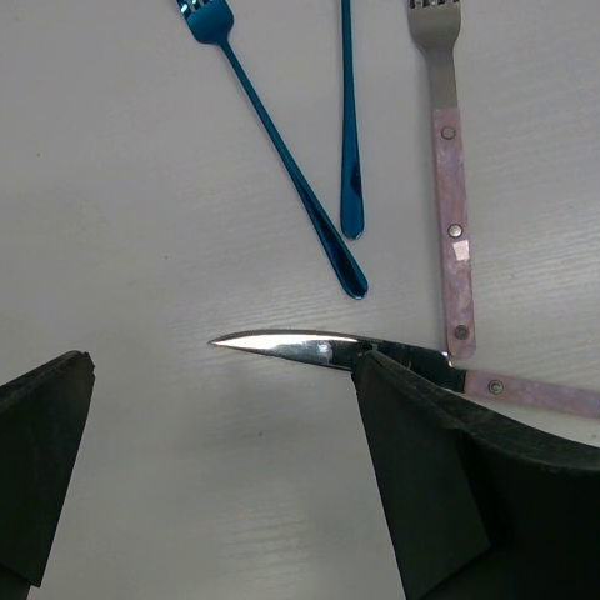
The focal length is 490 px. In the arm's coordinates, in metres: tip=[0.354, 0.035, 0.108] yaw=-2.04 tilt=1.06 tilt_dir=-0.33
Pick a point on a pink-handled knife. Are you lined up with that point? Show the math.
Pink-handled knife: pixel (299, 344)
Where the gripper would land, going straight down: (271, 368)
Error right in the picture ≈ 0.013 m
Error up in the picture ≈ 0.011 m
Picture right, in the arm's axes = (cos(yaw), sin(yaw)) = (cos(-2.04), sin(-2.04)) = (-0.452, -0.892)
Picture up, in the arm's axes = (-sin(yaw), cos(yaw)) = (0.892, -0.452)
Move = error right × picture right + error up × picture up = 0.013 × (-0.452, -0.892) + 0.011 × (0.892, -0.452) = (0.004, -0.017) m
Goal = tip + move = (0.354, 0.035) + (0.004, -0.017) = (0.358, 0.018) m
Distance to move = √(0.004² + (-0.017)²) = 0.017 m
Lined up (within 0.02 m)? 0.017 < 0.02, so yes
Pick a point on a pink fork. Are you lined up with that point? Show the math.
Pink fork: pixel (449, 188)
Where the gripper would land, going straight down: (271, 368)
Error right in the picture ≈ 0.085 m
Error up in the picture ≈ 0.081 m
Picture right, in the arm's axes = (cos(yaw), sin(yaw)) = (cos(-2.04), sin(-2.04)) = (-0.452, -0.892)
Picture up, in the arm's axes = (-sin(yaw), cos(yaw)) = (0.892, -0.452)
Move = error right × picture right + error up × picture up = 0.085 × (-0.452, -0.892) + 0.081 × (0.892, -0.452) = (0.034, -0.112) m
Goal = tip + move = (0.354, 0.035) + (0.034, -0.112) = (0.388, -0.077) m
Distance to move = √(0.034² + (-0.112)²) = 0.117 m
Lined up (within 0.02 m)? 0.117 ≥ 0.02, so no
